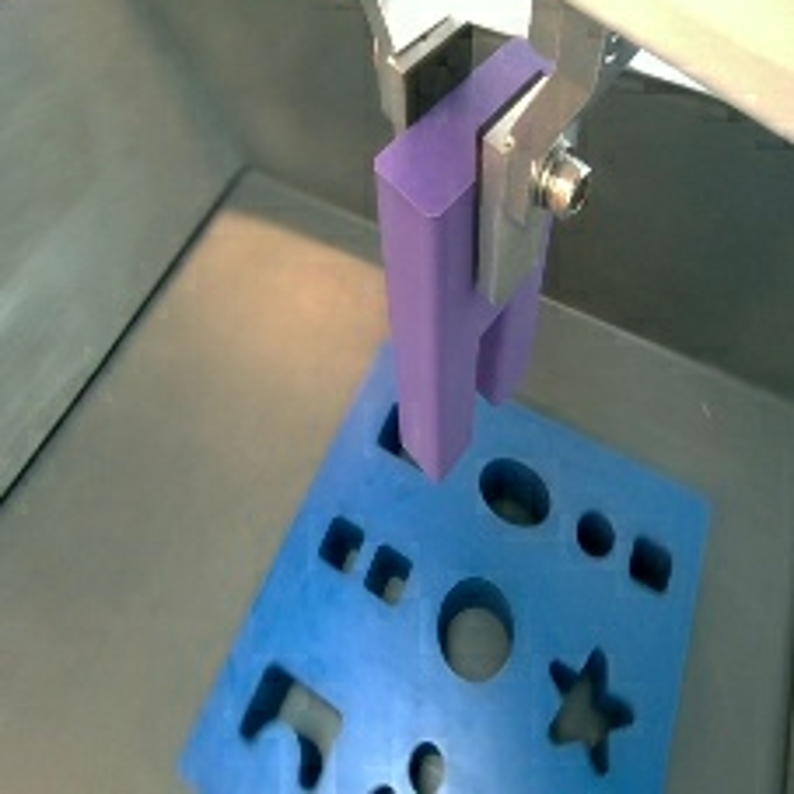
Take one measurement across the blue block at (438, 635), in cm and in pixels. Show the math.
Real size ≈ 22.8 cm
Edges: (279, 559), (670, 746)
Apparent size = √((670 - 279)² + (746 - 559)²) = 433 px
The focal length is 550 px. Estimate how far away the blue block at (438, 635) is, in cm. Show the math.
Depth = focal length × real size / apparent size = 550 × 22.8 / 433 = 29.0 cm
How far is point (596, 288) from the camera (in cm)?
43.7
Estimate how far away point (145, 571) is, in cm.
38.1
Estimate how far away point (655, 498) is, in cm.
33.0
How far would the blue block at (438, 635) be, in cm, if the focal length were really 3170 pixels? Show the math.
Depth = focal length × real size / apparent size = 3170 × 22.8 / 433 = 166.9 cm
